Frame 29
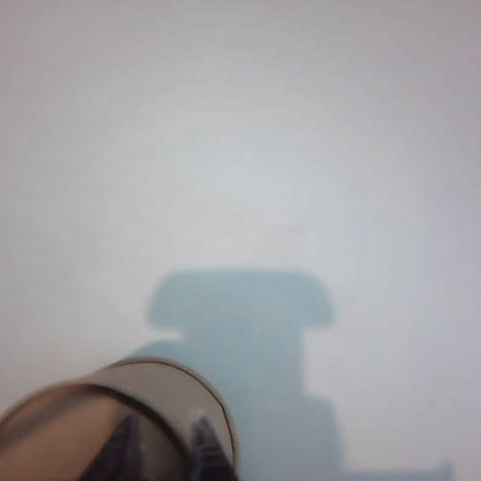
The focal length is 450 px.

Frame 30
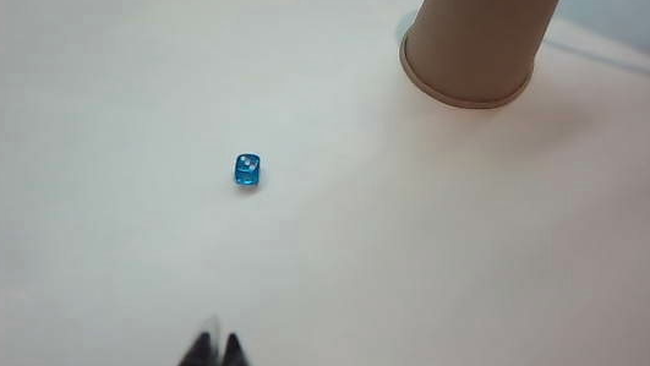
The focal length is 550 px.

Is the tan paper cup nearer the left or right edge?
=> Right
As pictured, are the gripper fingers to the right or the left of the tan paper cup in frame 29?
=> Right
